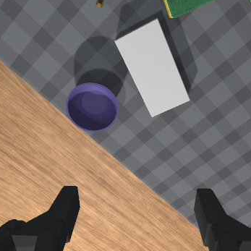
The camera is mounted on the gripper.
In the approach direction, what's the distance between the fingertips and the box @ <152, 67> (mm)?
Still 246 millimeters.
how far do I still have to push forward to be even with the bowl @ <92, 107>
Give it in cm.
Roughly 26.1 centimeters.
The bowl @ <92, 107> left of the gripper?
yes
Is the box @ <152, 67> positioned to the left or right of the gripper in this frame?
From what I can see, right.
